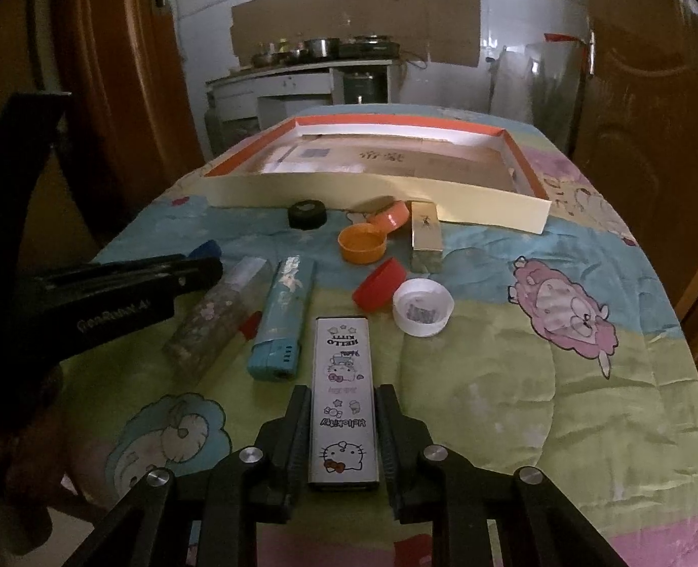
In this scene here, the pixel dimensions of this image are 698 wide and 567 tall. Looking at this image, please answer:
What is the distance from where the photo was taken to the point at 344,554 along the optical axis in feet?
0.258

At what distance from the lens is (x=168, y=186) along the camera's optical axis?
0.351m

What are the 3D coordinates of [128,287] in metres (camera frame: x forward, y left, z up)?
(0.092, 0.078, 0.001)

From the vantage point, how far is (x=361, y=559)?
77mm

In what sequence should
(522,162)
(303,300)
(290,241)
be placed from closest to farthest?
1. (303,300)
2. (290,241)
3. (522,162)

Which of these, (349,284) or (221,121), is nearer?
(349,284)

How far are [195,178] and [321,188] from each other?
21.3cm

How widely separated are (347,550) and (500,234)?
0.700 feet

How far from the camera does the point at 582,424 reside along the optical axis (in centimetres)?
10.3

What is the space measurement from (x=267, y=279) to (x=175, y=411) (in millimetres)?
96

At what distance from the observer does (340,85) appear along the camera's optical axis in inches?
62.04

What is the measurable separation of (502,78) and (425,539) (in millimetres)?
1628

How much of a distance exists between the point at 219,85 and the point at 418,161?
2.013 meters

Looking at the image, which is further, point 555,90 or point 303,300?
point 555,90

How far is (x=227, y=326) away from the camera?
0.520 ft

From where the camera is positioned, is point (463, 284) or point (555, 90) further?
point (555, 90)

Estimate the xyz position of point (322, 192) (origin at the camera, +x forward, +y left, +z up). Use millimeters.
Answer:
(240, 21, 72)

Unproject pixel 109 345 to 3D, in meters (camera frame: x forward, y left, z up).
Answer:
(0.157, 0.157, -0.036)

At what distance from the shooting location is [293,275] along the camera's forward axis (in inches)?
6.92

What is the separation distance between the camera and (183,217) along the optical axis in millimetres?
269

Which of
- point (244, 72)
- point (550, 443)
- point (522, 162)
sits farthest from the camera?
point (244, 72)

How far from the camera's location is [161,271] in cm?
12.5

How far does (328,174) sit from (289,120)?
247 mm
